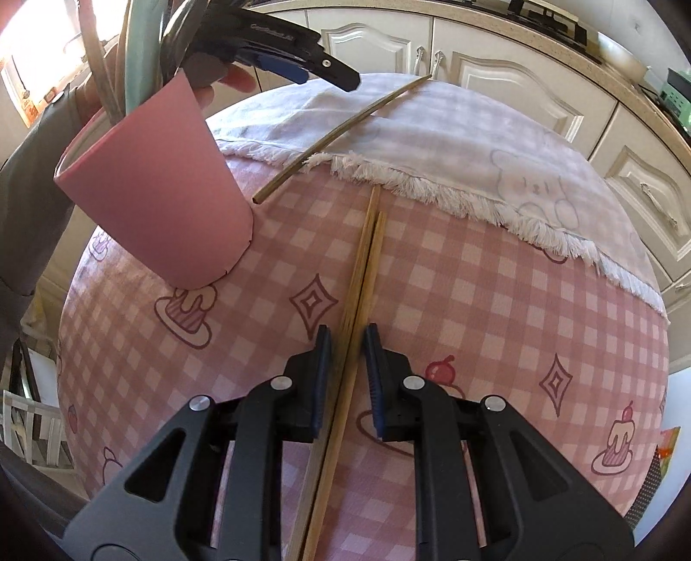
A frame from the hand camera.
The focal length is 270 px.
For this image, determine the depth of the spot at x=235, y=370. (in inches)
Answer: 4.8 inches.
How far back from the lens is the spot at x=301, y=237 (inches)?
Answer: 6.2 inches.
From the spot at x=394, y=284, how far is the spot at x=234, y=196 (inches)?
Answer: 4.0 inches.
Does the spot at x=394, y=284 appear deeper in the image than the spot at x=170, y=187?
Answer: Yes.
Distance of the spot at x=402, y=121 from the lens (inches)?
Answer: 8.0 inches.
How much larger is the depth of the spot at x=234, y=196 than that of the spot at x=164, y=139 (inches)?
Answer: 2.4 inches.
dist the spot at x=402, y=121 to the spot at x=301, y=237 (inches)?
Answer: 5.5 inches.
